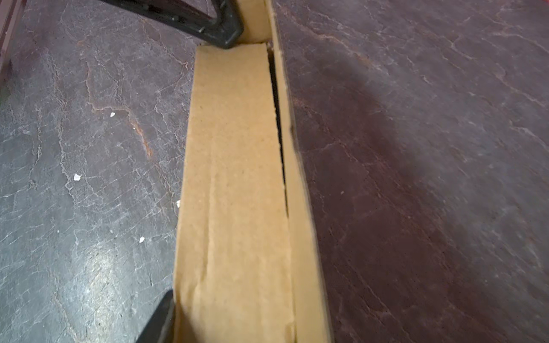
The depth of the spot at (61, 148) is 28.6 centimeters.
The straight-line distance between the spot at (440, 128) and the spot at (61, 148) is 39.6 centimeters.
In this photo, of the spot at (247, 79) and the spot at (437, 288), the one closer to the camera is the spot at (247, 79).
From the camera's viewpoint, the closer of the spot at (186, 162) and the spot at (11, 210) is the spot at (186, 162).
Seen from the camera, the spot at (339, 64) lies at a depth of 35.1 centimeters.
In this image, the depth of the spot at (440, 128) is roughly 30.7 centimeters.
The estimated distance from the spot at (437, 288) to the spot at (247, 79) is 20.3 centimeters.
